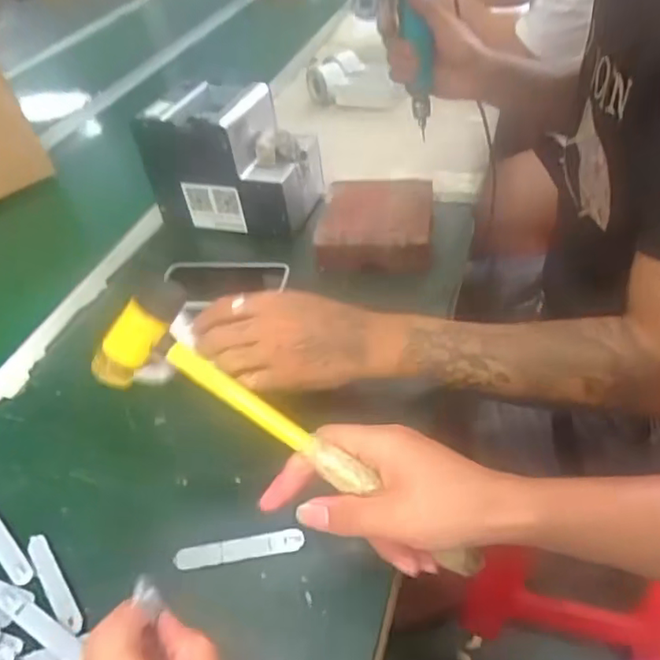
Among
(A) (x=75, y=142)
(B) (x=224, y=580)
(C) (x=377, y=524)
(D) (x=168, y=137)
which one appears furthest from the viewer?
(A) (x=75, y=142)

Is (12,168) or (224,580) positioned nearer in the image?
(224,580)

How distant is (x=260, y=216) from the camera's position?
2.465 ft

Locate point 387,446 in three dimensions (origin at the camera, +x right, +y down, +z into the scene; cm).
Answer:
(3.5, 7.1, 34.5)

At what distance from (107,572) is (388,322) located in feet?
0.95

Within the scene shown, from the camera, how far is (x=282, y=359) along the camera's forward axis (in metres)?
0.47

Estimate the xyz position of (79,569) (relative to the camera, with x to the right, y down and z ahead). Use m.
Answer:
(-0.186, 0.179, 0.438)

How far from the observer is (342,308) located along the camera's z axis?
497 mm

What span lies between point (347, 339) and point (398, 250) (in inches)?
7.93

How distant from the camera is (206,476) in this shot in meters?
0.49

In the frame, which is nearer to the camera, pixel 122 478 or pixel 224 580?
pixel 224 580

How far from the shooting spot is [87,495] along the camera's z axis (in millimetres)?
487

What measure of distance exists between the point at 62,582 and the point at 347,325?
0.29m

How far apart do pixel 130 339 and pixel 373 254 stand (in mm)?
379

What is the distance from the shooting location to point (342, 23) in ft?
4.85

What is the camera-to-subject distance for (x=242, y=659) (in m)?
0.37

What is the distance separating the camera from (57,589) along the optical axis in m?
0.43

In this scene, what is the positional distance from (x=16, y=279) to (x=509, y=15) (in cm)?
132.9

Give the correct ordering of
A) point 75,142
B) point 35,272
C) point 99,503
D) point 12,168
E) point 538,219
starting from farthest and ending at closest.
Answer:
point 75,142 > point 538,219 > point 35,272 > point 12,168 > point 99,503

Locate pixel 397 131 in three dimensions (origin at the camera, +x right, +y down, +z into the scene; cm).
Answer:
(12.4, -35.8, 106.4)

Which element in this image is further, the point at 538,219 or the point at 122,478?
the point at 538,219

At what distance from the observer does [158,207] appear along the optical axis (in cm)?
79.8

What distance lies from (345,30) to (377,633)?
4.700 ft
